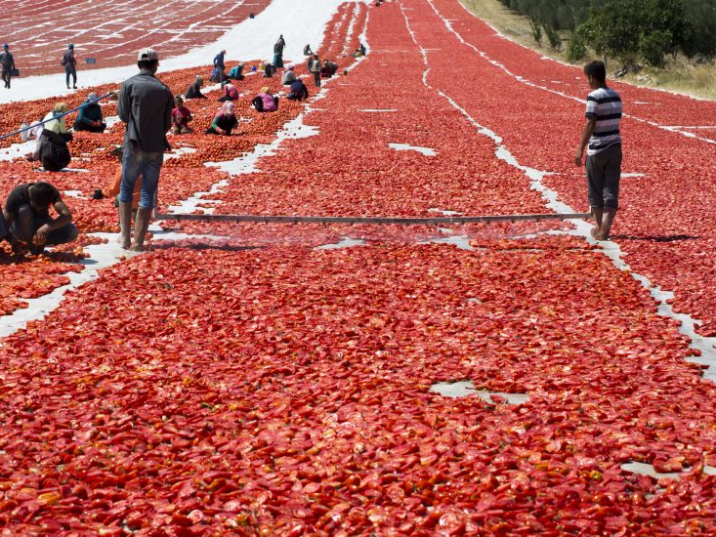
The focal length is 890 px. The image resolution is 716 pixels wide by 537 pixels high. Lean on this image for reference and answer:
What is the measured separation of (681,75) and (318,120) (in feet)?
92.1

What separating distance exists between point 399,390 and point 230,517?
2.47m

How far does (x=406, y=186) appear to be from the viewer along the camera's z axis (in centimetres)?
1888

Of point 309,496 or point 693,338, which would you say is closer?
point 309,496

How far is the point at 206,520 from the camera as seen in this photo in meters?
5.23

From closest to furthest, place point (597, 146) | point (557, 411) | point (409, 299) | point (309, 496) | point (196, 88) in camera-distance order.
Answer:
point (309, 496)
point (557, 411)
point (409, 299)
point (597, 146)
point (196, 88)

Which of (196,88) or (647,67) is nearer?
(196,88)

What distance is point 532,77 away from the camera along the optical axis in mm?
55398

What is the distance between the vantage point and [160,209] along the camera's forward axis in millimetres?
16176

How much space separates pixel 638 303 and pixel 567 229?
4704 millimetres

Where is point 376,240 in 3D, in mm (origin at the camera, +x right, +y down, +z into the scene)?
(286, -429, 13745)

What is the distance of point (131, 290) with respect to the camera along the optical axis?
1052 centimetres

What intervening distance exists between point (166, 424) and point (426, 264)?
615 centimetres

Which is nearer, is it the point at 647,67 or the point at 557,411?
the point at 557,411

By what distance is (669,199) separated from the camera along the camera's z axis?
17.3 m

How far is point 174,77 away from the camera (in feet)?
168

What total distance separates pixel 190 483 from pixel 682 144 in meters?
23.8

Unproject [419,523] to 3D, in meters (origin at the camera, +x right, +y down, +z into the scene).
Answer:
(0.36, 1.47, 5.15)

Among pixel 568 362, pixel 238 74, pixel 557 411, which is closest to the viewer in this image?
pixel 557 411

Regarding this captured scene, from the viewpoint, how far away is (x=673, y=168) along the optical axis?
21.6 meters

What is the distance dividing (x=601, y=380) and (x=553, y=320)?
1917 mm

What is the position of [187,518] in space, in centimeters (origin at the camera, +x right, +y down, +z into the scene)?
(-100, 146, 520)

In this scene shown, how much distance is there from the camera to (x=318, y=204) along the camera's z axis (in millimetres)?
16495
